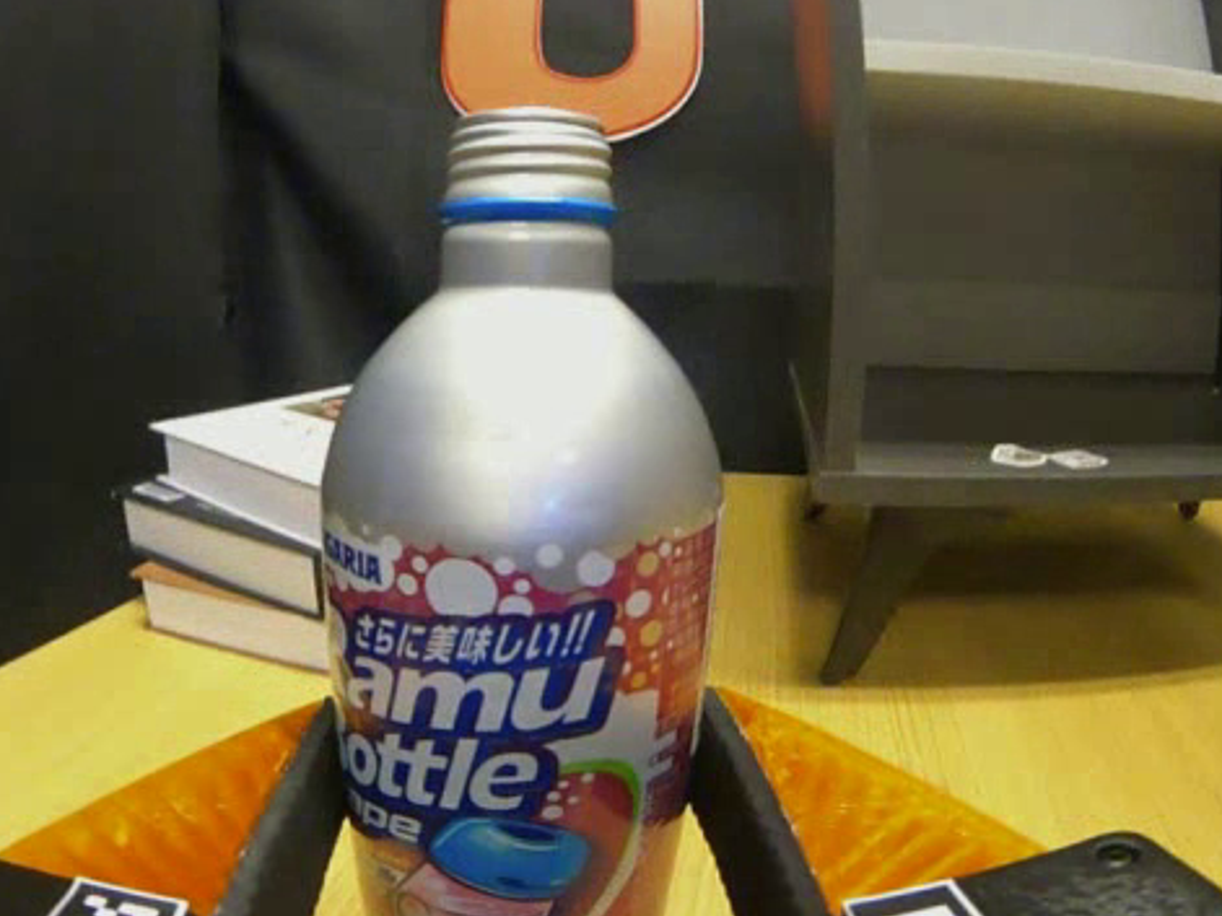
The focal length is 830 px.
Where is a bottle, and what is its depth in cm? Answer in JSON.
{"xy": [520, 483], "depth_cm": 9.3}
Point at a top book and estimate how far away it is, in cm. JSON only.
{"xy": [245, 450], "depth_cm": 40.1}
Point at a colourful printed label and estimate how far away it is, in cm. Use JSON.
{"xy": [520, 665], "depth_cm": 9.2}
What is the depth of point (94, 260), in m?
0.73
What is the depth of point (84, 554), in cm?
72.6
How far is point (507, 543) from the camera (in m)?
0.09
